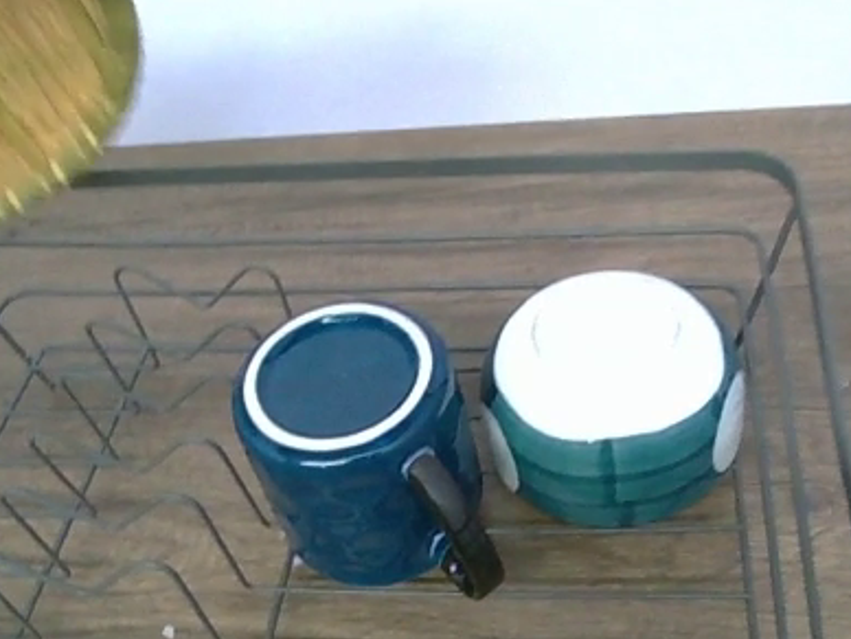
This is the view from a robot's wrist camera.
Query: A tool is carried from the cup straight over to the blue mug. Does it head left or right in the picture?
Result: Left.
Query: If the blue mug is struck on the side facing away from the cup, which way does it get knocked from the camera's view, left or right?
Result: Right.
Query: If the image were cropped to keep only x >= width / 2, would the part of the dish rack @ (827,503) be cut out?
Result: No.
